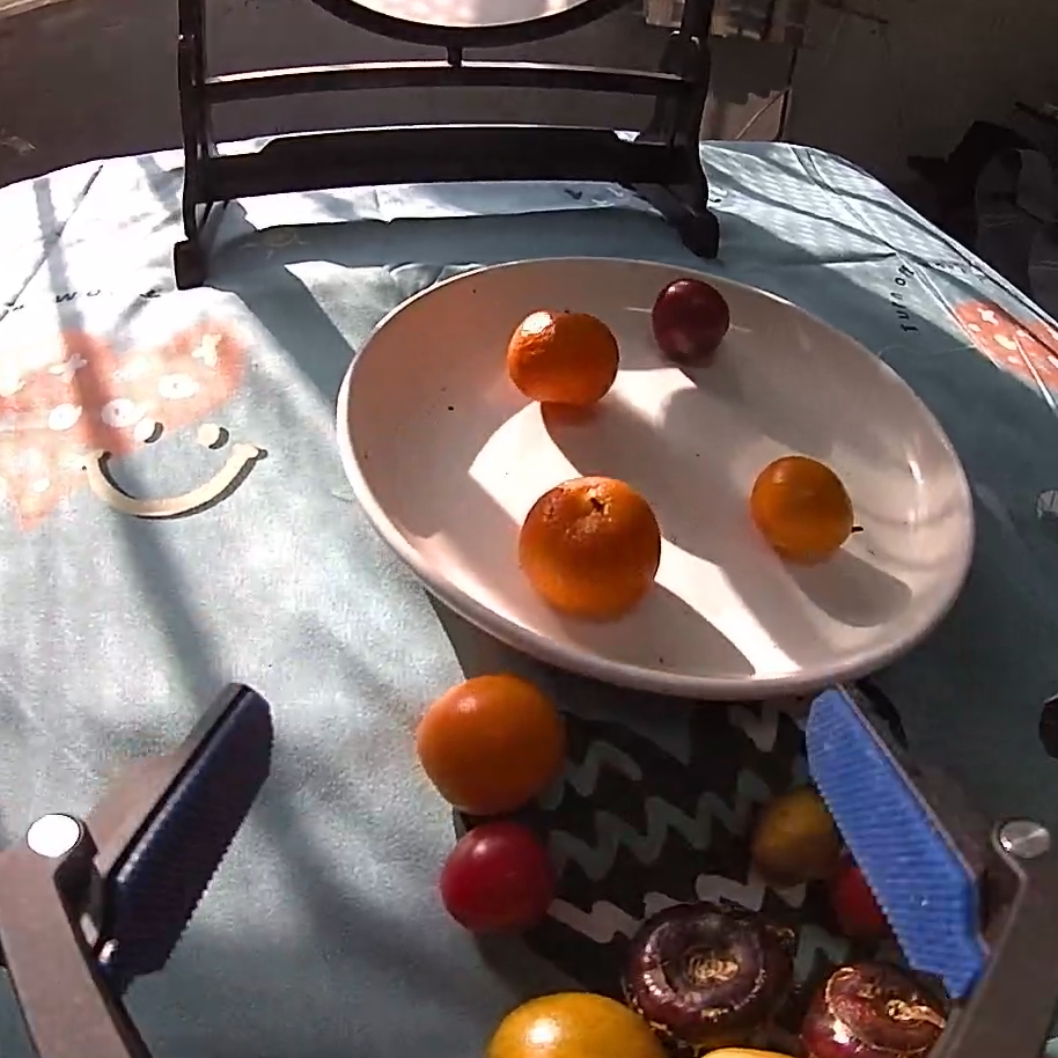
the plum located at column 689, row 320 width across (inches):
1.5
the plate located at column 909, row 453 depth from viewpoint (inches):
11.5
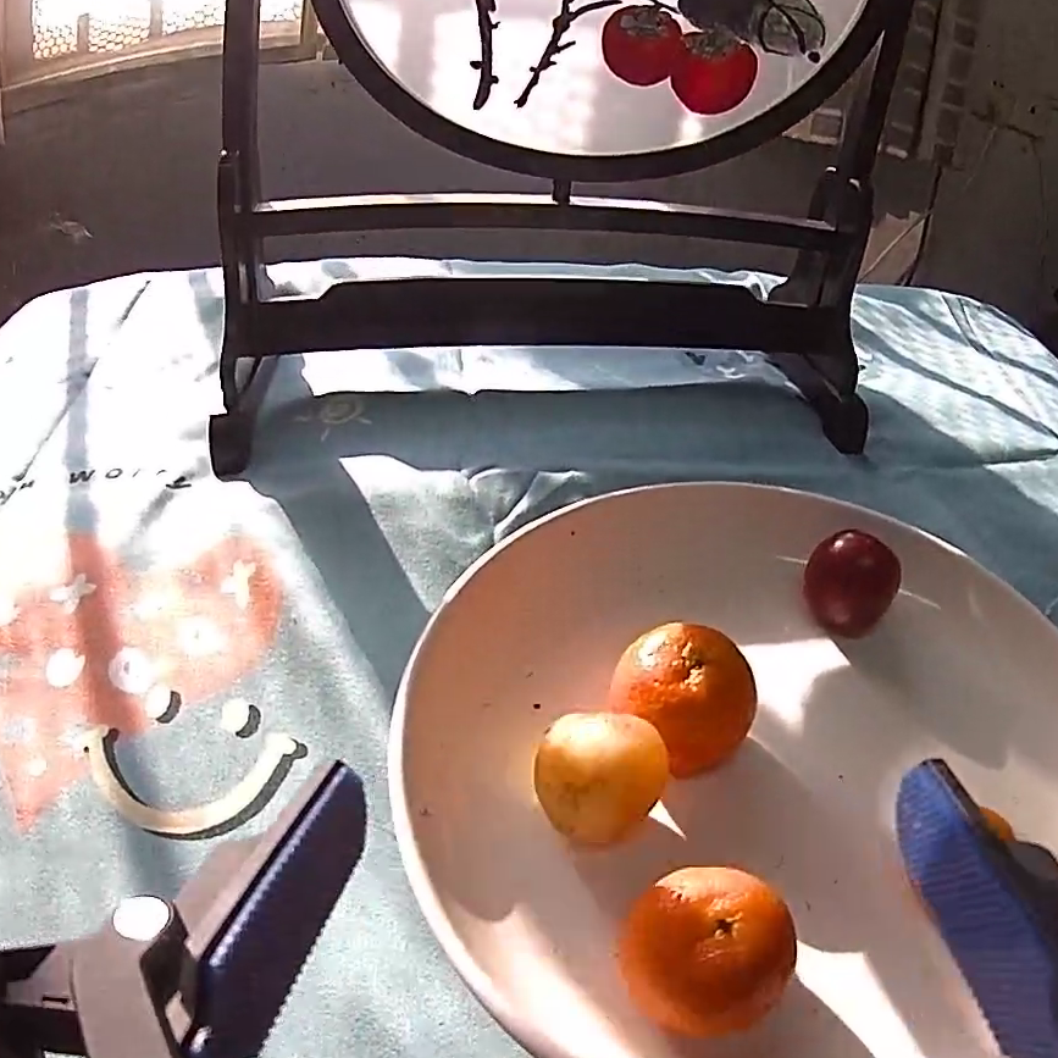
the dark red fruit located at column 852, row 581 width across (inches):
1.5
the dark red fruit located at column 852, row 581 depth from viewpoint (inches):
11.1
